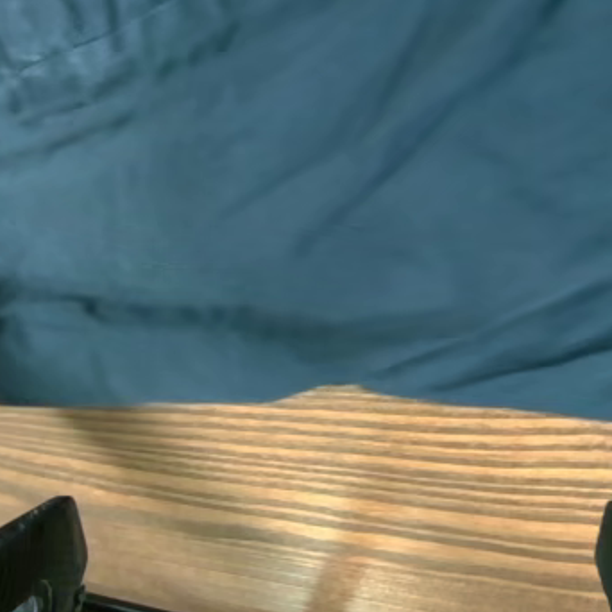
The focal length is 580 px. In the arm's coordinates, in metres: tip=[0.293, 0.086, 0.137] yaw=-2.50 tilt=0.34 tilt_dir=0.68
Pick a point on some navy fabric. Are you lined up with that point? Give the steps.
Navy fabric: pixel (525, 201)
Where the gripper would land: (485, 250)
Offset right in the picture ~ 0.013 m
Offset up in the picture ~ 0.020 m
Picture right, in the arm's axes = (cos(yaw), sin(yaw)) = (cos(-2.50), sin(-2.50)) = (-0.801, -0.598)
Picture up, in the arm's axes = (-sin(yaw), cos(yaw)) = (0.598, -0.801)
Move = offset right * picture right + offset up * picture up = 0.013 * (-0.801, -0.598) + 0.020 * (0.598, -0.801) = (0.002, -0.024) m
New position = tip + move = (0.293, 0.086) + (0.002, -0.024) = (0.295, 0.062) m
Length of the move = sqrt(0.002**2 + (-0.024)**2) = 0.024 m
Lined up (within 0.02 m)? 0.024 >= 0.02, so no
